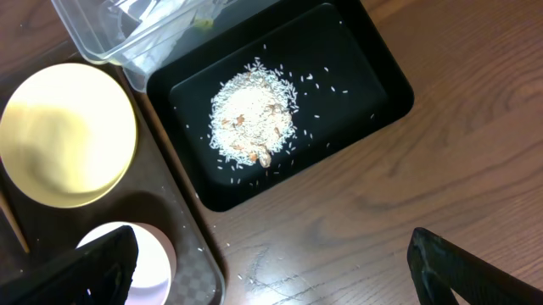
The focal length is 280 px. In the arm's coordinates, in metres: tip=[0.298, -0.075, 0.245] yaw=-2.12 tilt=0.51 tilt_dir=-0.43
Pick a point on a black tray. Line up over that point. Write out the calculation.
Black tray: pixel (317, 34)
Going straight down, the gripper lands at: (283, 195)
Gap right in the image ~ 0.044 m
Gap up in the image ~ 0.205 m
Image right, in the arm's axes = (cos(yaw), sin(yaw)) = (cos(-2.12), sin(-2.12)) = (-0.522, -0.853)
Image up, in the arm's axes = (-sin(yaw), cos(yaw)) = (0.853, -0.522)
Move = gap right * image right + gap up * image up = 0.044 * (-0.522, -0.853) + 0.205 * (0.853, -0.522) = (0.152, -0.145) m
Target = tip + move = (0.298, -0.075) + (0.152, -0.145) = (0.450, -0.220) m
Length of the move = sqrt(0.152**2 + (-0.145)**2) = 0.210 m
Lined up before the move (within 0.02 m)? 0.210 >= 0.02, so no
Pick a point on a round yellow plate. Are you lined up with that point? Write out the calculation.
Round yellow plate: pixel (69, 134)
Going straight down, the gripper lands at: (283, 195)
Gap right in the image ~ -0.289 m
Gap up in the image ~ 0.079 m
Image right, in the arm's axes = (cos(yaw), sin(yaw)) = (cos(-2.12), sin(-2.12)) = (-0.522, -0.853)
Image up, in the arm's axes = (-sin(yaw), cos(yaw)) = (0.853, -0.522)
Move = gap right * image right + gap up * image up = -0.289 * (-0.522, -0.853) + 0.079 * (0.853, -0.522) = (0.218, 0.205) m
Target = tip + move = (0.298, -0.075) + (0.218, 0.205) = (0.516, 0.130) m
Length of the move = sqrt(0.218**2 + 0.205**2) = 0.299 m
Lined up (within 0.02 m)? 0.299 >= 0.02, so no
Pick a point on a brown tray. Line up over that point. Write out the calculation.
Brown tray: pixel (144, 200)
Going straight down, the gripper lands at: (283, 195)
Gap right in the image ~ -0.182 m
Gap up in the image ~ -0.008 m
Image right, in the arm's axes = (cos(yaw), sin(yaw)) = (cos(-2.12), sin(-2.12)) = (-0.522, -0.853)
Image up, in the arm's axes = (-sin(yaw), cos(yaw)) = (0.853, -0.522)
Move = gap right * image right + gap up * image up = -0.182 * (-0.522, -0.853) + (-0.008) * (0.853, -0.522) = (0.088, 0.159) m
Target = tip + move = (0.298, -0.075) + (0.088, 0.159) = (0.386, 0.084) m
Length of the move = sqrt(0.088**2 + 0.159**2) = 0.182 m
Lined up before the move (within 0.02 m)? 0.182 >= 0.02, so no
